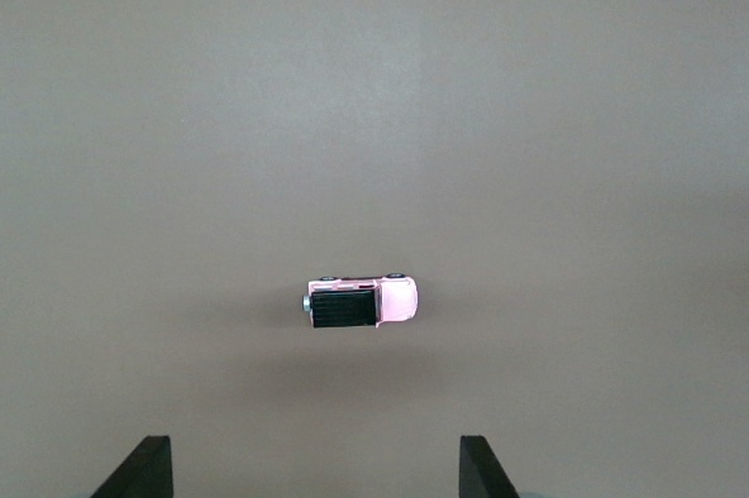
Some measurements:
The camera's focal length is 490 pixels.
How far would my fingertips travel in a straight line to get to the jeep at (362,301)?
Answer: Estimated at 0.376 m.
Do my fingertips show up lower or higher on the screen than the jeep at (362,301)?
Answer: In the photo, the fingertips appear lower than the jeep at (362,301).
